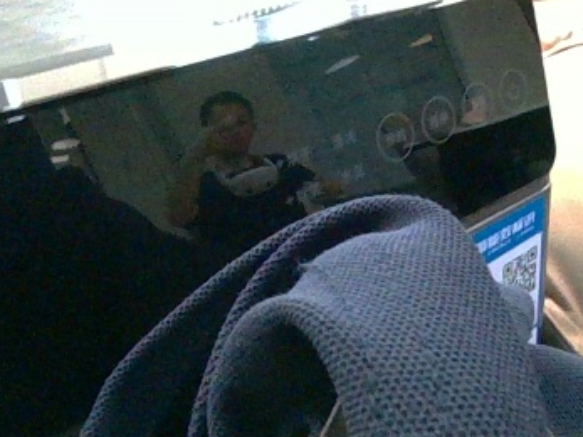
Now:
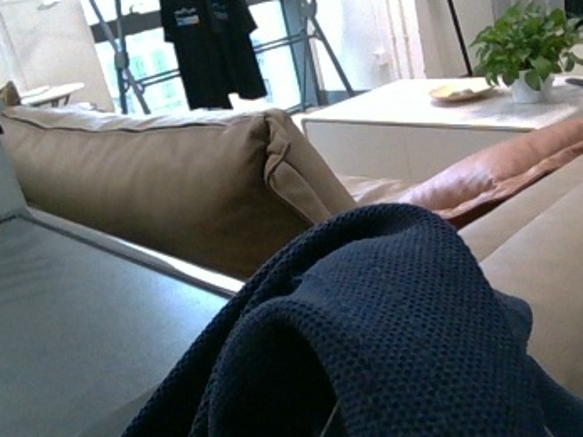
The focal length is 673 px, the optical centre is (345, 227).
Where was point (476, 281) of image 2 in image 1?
on the gripper
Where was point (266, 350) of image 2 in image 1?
on the gripper
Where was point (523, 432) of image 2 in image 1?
on the gripper
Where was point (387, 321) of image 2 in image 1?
on the gripper
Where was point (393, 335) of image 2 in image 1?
on the gripper
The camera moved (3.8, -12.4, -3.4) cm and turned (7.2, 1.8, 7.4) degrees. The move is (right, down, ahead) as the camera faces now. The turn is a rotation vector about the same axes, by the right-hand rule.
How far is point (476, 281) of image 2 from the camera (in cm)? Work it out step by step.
Match in image 1: it moves with the camera, so can't triangulate
Depth ≈ 8.1 cm
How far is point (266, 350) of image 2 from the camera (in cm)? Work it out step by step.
Match in image 1: it moves with the camera, so can't triangulate
Depth ≈ 8.5 cm
